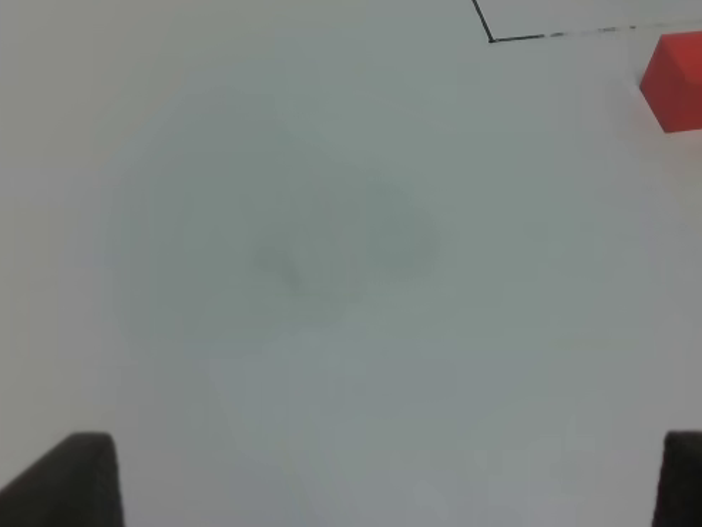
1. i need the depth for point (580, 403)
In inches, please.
15.4 inches
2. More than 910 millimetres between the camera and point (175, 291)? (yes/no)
no
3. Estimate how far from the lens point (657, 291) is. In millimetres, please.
428 millimetres
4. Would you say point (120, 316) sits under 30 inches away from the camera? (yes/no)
yes
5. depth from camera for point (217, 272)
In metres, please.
0.429 metres
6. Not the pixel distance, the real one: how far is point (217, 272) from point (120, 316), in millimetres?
50 millimetres
